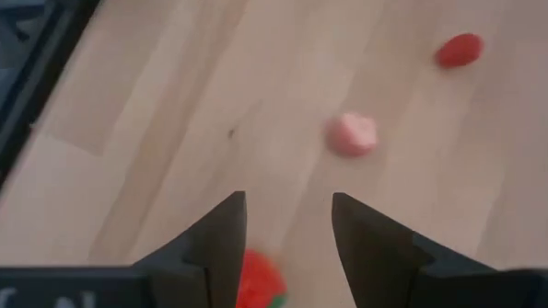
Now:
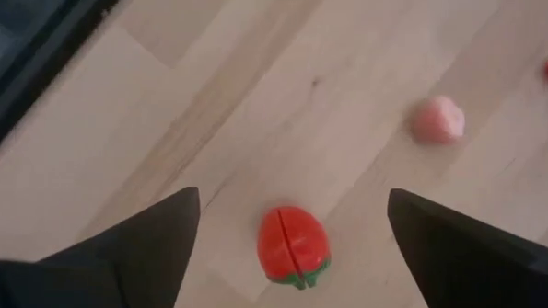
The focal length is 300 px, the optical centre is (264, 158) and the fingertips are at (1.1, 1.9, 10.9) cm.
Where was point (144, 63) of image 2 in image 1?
[75, 158]
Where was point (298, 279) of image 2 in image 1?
out of view
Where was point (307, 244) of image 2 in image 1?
[255, 285]
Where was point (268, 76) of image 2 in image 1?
[189, 135]
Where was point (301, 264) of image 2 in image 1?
[253, 307]
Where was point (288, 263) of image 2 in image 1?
out of view
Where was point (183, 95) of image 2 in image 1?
[117, 173]
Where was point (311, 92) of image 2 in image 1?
[232, 138]
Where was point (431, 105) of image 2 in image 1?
[339, 123]
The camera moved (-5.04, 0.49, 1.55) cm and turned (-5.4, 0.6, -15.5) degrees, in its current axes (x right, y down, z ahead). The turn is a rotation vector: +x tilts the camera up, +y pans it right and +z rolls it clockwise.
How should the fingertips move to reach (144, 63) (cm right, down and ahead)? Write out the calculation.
In image 1: (75, 158)
Lens distortion: small
Without the rotation = (75, 158) rotated by (5.4, -0.6, 15.5) degrees = (79, 78)
Shift in x = 79 - 144 = -65 px
Pixels from centre = 79 - 264 = -185 px
Depth = (focal length * move right - pixels from centre * move ahead) / shift = (300 * (-5.04) - (-185) * 1.55) / (-65) = (-1512 - (-286.75)) / (-65) = -1225.25 / (-65) = 18.9 cm
Right of the camera = (x - centre x) * depth / focal length = (144 - 264) * 18.9 / 300 = -7.6 cm
Down from the camera = (y - centre y) * depth / focal length = (63 - 158) * 18.9 / 300 = -6.0 cm
Offset = (right, down, depth) - fingertips = (-7.6, -6.0, 18.9) - (1.1, 1.9, 10.9) = (-8.7, -7.9, 8.0) cm
Between the fingers? no
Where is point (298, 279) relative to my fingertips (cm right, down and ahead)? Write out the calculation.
In image 1: out of view, so can't triangulate
Estimated depth: about 16.7 cm
Right of the camera = (x - centre x) * depth / focal length = (298 - 264) * 16.7 / 300 = 1.9 cm
Down from the camera = (y - centre y) * depth / focal length = (279 - 158) * 16.7 / 300 = 6.7 cm
Offset = (right, down, depth) - fingertips = (1.9, 6.7, 16.7) - (1.1, 1.9, 10.9) = (0.8, 4.8, 5.8) cm
Between the fingers? no
